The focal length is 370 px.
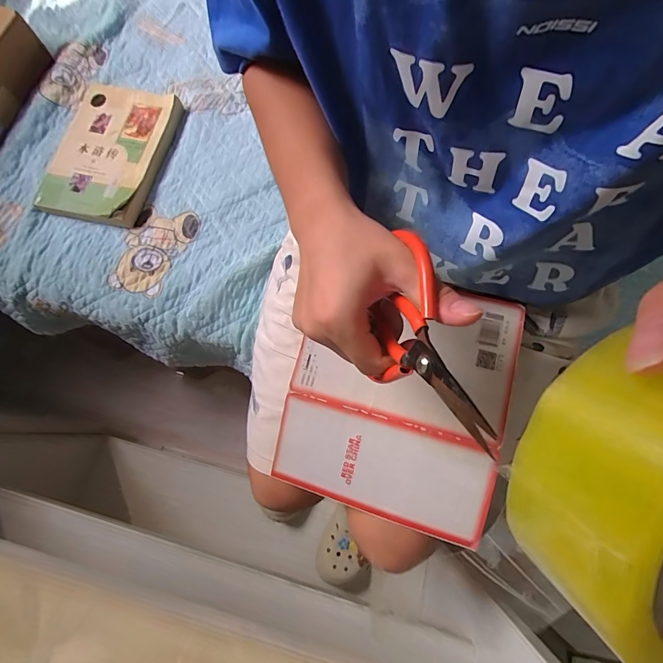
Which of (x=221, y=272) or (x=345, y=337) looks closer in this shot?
(x=345, y=337)

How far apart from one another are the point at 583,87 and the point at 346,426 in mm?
306

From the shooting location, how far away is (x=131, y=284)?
546 millimetres

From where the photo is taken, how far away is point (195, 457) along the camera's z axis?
0.977 metres

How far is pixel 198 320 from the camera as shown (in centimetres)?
53.7

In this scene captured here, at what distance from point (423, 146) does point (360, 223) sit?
0.289 feet

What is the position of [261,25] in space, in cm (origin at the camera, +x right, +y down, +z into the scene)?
(-5.2, -22.5, 27.2)

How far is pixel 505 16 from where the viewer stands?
18.2 centimetres

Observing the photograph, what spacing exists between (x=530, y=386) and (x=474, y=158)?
23.8 cm

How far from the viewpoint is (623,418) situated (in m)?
0.108

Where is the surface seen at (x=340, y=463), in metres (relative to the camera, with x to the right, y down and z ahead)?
(0.009, 0.131, 0.368)

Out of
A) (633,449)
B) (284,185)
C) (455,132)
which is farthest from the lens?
(284,185)

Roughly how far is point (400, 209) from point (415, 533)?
307 mm

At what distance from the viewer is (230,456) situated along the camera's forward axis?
3.355 feet

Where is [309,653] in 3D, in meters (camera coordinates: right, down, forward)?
(-0.014, 0.206, 0.236)

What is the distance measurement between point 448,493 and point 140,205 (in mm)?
585

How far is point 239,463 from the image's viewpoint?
1.022 meters

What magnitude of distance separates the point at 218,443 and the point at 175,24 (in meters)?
0.945

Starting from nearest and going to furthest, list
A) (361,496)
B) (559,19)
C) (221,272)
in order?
(559,19)
(361,496)
(221,272)

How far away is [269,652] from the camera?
0.236m

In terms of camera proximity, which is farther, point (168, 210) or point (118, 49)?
point (118, 49)

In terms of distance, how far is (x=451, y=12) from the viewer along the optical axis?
0.614 feet

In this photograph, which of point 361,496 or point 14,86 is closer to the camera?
point 361,496
